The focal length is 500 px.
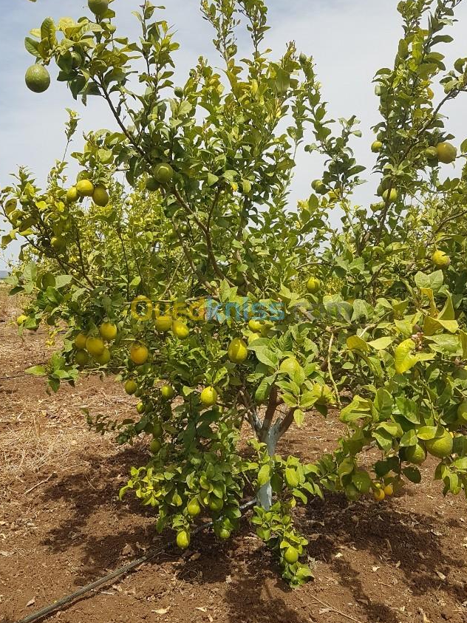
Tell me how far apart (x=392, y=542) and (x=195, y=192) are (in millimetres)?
2322

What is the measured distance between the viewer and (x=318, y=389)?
1.35 metres

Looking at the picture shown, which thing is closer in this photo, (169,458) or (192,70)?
(192,70)

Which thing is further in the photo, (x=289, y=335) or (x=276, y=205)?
(x=276, y=205)

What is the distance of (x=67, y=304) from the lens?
186 centimetres

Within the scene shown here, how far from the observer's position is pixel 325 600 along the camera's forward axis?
7.76 ft

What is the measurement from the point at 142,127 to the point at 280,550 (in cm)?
203

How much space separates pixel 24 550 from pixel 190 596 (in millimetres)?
1046

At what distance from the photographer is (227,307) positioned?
1769 mm

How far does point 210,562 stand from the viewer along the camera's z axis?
2.65 m

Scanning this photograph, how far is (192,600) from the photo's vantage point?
7.73 ft

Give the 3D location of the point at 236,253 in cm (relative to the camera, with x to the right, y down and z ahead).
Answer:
(2, -27, 236)

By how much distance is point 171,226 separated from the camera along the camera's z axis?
237 centimetres

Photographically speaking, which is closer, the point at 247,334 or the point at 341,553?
the point at 247,334

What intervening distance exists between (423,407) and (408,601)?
166 cm

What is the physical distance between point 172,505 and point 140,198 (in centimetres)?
218

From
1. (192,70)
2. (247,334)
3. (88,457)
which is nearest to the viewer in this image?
(247,334)

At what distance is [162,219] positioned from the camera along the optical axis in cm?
277

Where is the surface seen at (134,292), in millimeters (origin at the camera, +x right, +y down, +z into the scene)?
(-455, -89, 2315)

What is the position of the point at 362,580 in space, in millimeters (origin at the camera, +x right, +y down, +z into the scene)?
(655, 1365, 2539)

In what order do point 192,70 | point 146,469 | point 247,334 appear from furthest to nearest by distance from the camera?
1. point 146,469
2. point 192,70
3. point 247,334

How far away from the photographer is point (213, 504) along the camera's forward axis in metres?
2.21

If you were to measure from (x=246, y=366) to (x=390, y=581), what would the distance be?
137 cm
